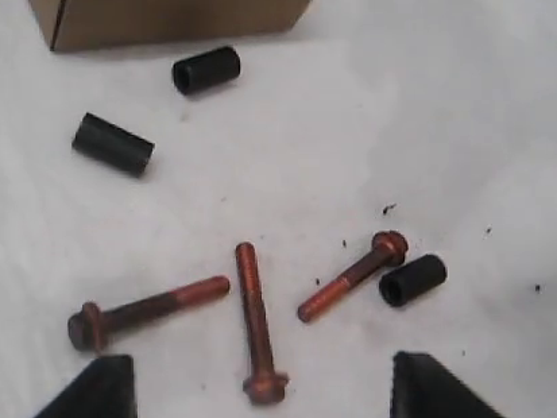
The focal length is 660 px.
> Work out how far pixel (171, 22) is from the camera's viewpoint.
0.334 m.
> Please identify which of pixel (225, 328) and pixel (405, 244) is nearest the camera.
Pixel (225, 328).
> How far does pixel (239, 169) lie from the point of view of this shot?
0.330 m.
> For this image, is pixel (448, 91) less than 0.2 m away from the camera?
No.
